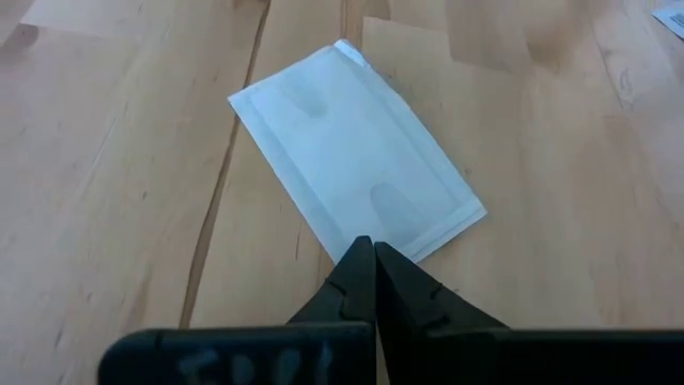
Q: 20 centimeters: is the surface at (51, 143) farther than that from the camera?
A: No.
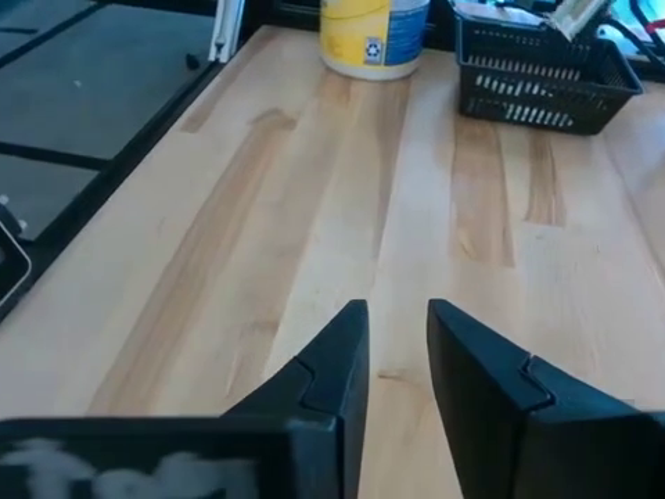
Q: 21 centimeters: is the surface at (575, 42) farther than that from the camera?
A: Yes.
